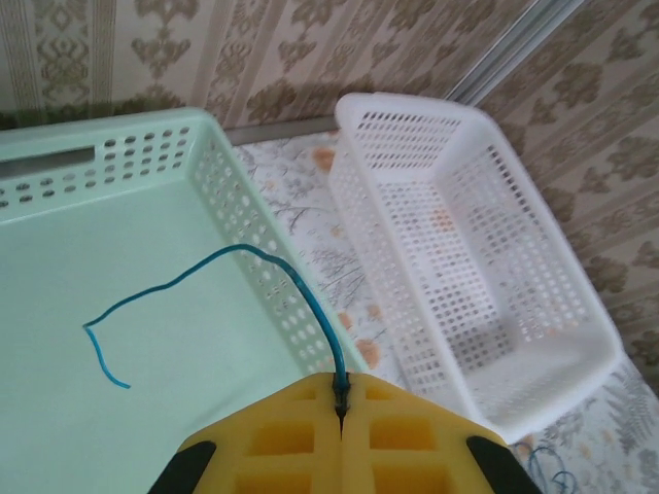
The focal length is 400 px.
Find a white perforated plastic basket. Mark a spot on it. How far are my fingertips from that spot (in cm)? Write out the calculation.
Where the fingertips would meet: at (340, 394), depth: about 9.4 cm
White perforated plastic basket: at (505, 333), depth: about 50.7 cm
Forward = object depth - fingertip depth = 50.7 - 9.4 = 41.3 cm
Right of the fingertips: about 21.7 cm
Down from the fingertips: about 7.5 cm
Straight-line distance = sqrt(forward^2 + right^2 + down^2) = sqrt(41.3^2 + 21.7^2 + 7.5^2) = 47.3 cm
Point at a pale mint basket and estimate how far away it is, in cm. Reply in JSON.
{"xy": [157, 192], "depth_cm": 36.8}
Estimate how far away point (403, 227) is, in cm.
50.6
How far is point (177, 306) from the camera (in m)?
0.33
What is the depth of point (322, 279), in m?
0.42
